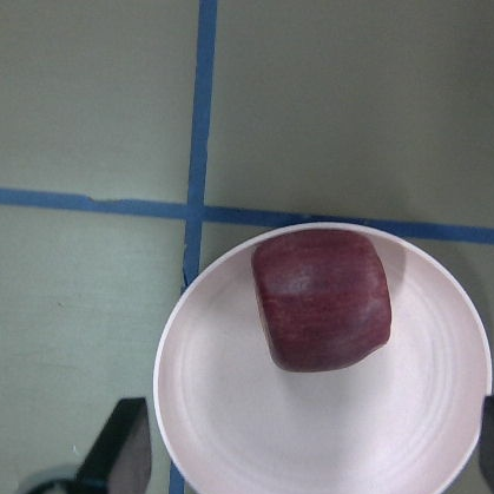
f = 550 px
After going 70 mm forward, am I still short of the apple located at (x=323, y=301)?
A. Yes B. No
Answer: A
